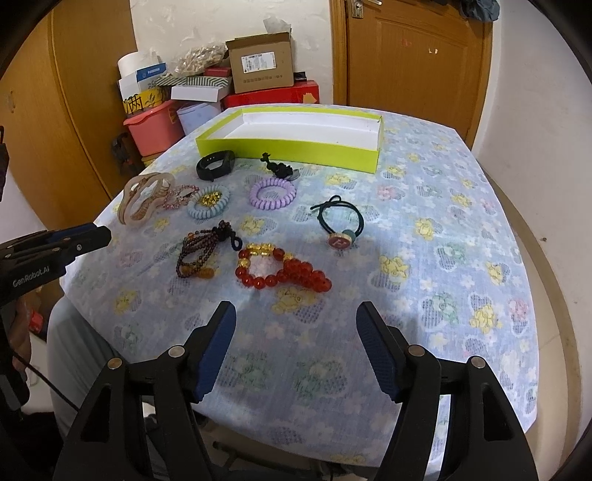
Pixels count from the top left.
Is pixel 441,112 nearer to the point the photo was taken from than pixel 304,367? Write 1 for yes and 0 for no.
=> 0
Find the depth of pixel 143,254.
=> 206 millimeters.
Is pixel 354,424 less than 42 millimeters away from where the picture was taken? Write 1 for yes and 0 for no.
=> 0
How much farther from the viewer is pixel 342,211 than pixel 276,438?
=> 120 millimeters.
Work out how far pixel 108,342 is from the camera's viewpoint.
=> 140 millimeters.
